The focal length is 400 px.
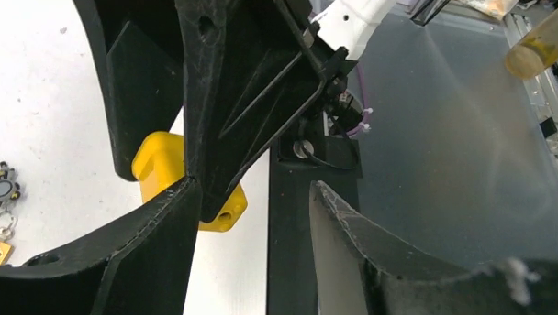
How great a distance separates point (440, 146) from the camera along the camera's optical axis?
2.153 ft

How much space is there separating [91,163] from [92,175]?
17 mm

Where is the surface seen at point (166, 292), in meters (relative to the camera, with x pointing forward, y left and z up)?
(0.103, 0.029, -0.035)

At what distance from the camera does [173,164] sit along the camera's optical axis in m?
0.168

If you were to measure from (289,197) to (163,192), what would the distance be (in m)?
0.419

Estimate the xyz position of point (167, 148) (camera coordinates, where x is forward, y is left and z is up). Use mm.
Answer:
(174, 49, 4)

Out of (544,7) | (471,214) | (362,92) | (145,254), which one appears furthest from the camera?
(544,7)

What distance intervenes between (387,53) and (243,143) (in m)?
0.626

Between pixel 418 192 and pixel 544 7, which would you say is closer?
pixel 418 192

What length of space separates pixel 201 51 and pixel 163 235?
0.201ft

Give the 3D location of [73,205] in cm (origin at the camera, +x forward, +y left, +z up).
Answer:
(46.2, 24.3, -5.7)

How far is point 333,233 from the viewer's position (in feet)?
0.310

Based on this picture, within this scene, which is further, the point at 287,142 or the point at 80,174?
the point at 287,142

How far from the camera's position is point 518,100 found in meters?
0.758

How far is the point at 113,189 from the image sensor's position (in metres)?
0.484

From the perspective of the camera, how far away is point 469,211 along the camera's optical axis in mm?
614

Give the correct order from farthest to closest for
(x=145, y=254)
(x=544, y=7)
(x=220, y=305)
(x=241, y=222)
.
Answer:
1. (x=544, y=7)
2. (x=241, y=222)
3. (x=220, y=305)
4. (x=145, y=254)

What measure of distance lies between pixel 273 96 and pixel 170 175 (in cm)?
5.4

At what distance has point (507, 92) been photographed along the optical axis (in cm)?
75.9

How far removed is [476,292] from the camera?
3.6 centimetres

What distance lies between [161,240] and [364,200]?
49.3cm

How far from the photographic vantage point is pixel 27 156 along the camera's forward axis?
0.473 metres

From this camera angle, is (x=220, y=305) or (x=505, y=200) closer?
(x=220, y=305)
